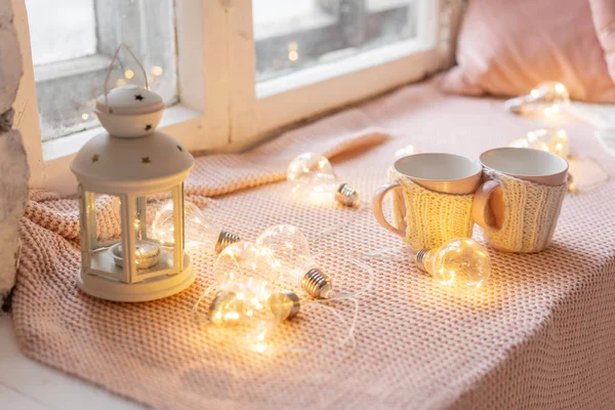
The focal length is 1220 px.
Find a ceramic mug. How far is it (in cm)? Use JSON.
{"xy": [434, 199], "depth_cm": 123.8}
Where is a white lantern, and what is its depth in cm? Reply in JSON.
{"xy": [130, 188], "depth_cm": 113.4}
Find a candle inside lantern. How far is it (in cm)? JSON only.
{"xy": [140, 254], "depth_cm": 120.3}
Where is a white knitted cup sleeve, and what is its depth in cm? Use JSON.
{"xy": [429, 214], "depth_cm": 124.6}
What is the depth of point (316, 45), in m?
1.819
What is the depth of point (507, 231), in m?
1.273
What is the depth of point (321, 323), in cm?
116.5
